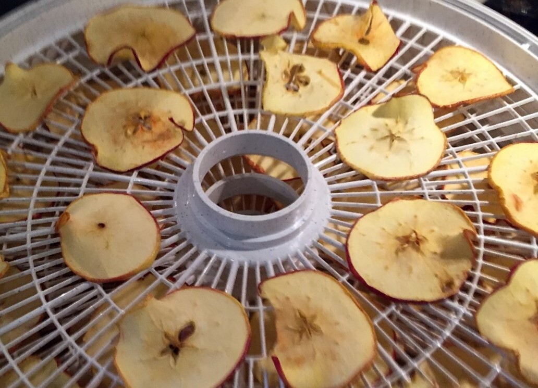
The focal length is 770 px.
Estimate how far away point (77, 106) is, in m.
0.455
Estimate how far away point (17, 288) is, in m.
0.382
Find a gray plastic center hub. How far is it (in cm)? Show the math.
Location: (254, 225)
Edges: (174, 200), (330, 202)
Size in pixels = sqrt((330 - 174)^2 + (202 - 200)^2) = 156 px
Physical size ≈ 8.1 cm
Depth = focal length * physical size / size in pixels = 770 * 8.1 / 156 = 40.0 cm
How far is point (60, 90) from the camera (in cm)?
45.3
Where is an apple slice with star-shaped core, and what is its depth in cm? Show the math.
Location: (412, 250)
Edges: (347, 252), (472, 248)
Size in pixels = sqrt((472 - 347)^2 + (252 - 248)^2) = 125 px
Physical size ≈ 6.3 cm
Depth = focal length * physical size / size in pixels = 770 * 6.3 / 125 = 38.8 cm
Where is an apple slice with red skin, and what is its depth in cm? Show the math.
Location: (183, 339)
Edges: (114, 359), (247, 322)
Size in pixels = sqrt((247 - 114)^2 + (359 - 322)^2) = 138 px
Physical size ≈ 6.4 cm
Depth = focal length * physical size / size in pixels = 770 * 6.4 / 138 = 35.7 cm
